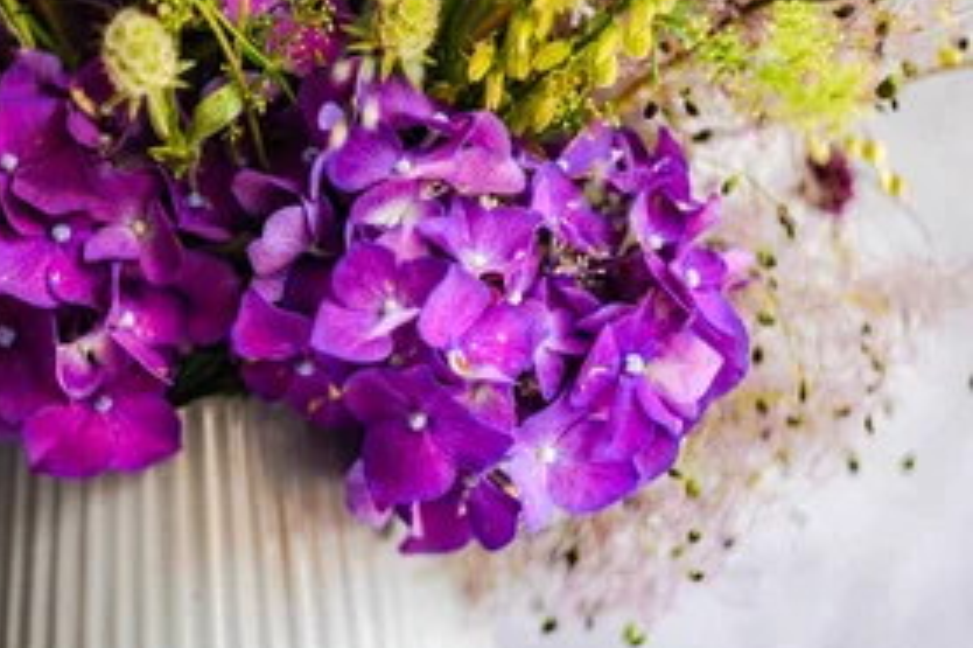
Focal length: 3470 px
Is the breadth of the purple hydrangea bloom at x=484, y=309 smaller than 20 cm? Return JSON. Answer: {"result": true}
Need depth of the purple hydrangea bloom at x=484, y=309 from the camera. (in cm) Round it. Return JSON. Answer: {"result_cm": 74}
